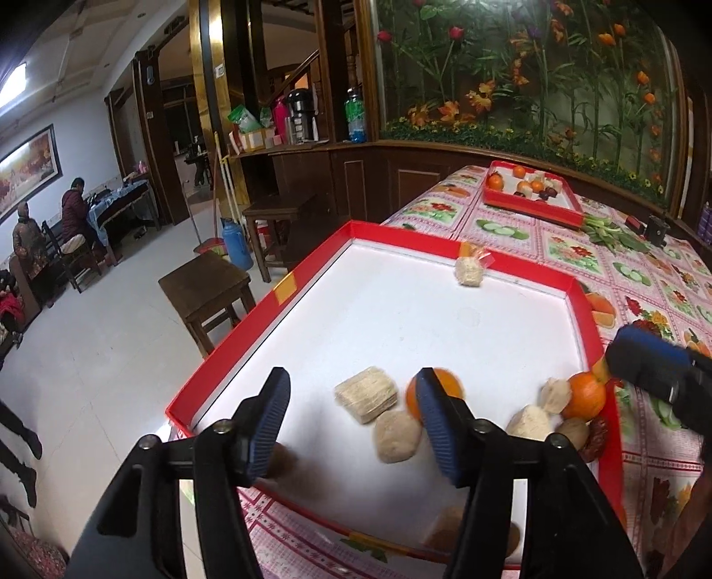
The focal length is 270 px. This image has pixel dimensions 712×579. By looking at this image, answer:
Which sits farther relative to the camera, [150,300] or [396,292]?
[150,300]

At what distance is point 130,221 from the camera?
8.884 ft

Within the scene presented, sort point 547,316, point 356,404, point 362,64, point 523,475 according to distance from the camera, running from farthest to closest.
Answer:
point 362,64, point 547,316, point 356,404, point 523,475

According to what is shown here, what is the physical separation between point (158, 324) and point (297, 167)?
1292 mm

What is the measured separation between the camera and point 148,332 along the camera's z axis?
1364mm

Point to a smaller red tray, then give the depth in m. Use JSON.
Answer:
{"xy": [531, 209], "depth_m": 0.390}

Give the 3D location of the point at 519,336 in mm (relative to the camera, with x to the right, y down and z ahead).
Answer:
(138, 29, 197)

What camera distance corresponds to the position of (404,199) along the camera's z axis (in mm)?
1439

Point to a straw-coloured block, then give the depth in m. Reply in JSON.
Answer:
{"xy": [367, 394], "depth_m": 0.138}

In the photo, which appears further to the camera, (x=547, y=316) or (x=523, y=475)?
(x=547, y=316)

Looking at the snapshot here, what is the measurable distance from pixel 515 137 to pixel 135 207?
4.151 m

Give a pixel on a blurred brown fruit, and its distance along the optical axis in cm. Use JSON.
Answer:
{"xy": [281, 458], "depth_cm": 13.3}

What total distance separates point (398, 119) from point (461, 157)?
1.344 ft

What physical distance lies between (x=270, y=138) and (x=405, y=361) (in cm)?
190.8

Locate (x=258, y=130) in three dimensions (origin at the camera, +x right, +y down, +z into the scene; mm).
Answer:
(-633, -1148, 1513)

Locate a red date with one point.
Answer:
[598,438]

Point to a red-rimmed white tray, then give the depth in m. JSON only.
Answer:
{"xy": [276, 307], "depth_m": 0.212}

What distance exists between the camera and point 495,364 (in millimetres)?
178

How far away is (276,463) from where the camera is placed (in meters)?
0.131

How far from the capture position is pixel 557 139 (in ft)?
2.912

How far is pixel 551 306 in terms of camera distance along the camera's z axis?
222 mm

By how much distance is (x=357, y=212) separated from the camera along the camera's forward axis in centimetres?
155.1
